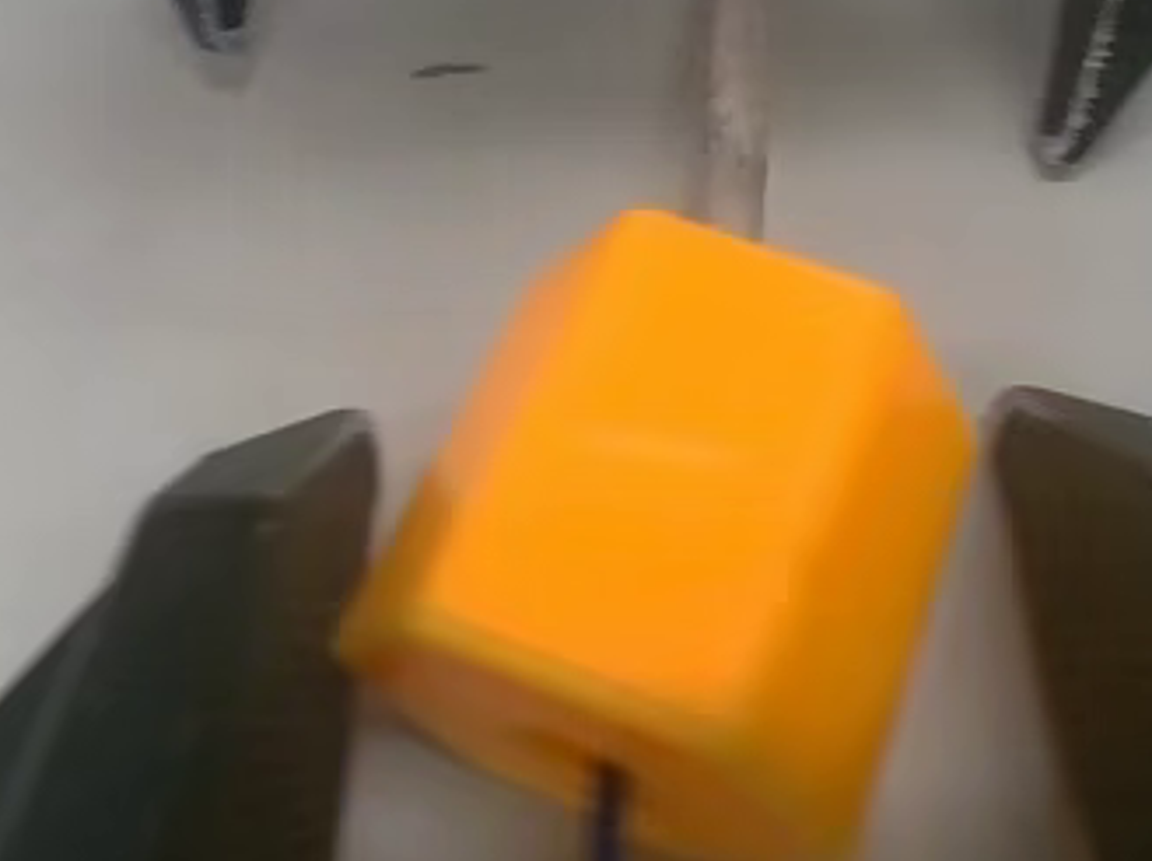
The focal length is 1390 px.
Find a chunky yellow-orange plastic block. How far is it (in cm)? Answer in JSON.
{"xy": [660, 565], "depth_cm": 7.1}
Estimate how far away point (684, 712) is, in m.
0.071
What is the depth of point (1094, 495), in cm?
8.3
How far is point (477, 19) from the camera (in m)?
0.126
